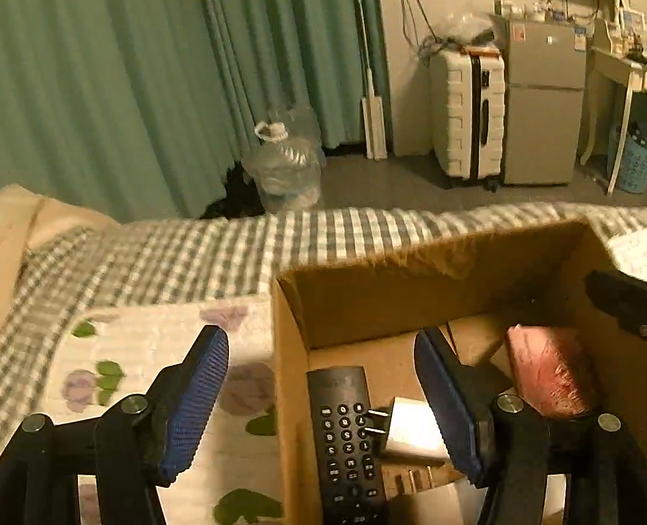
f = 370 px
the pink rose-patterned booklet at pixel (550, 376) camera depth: 198 mm.
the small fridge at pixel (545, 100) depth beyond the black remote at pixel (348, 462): 1051 mm.
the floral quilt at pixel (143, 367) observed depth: 279 mm.
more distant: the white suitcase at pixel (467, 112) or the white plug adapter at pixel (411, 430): The white suitcase.
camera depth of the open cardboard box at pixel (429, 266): 220 mm.
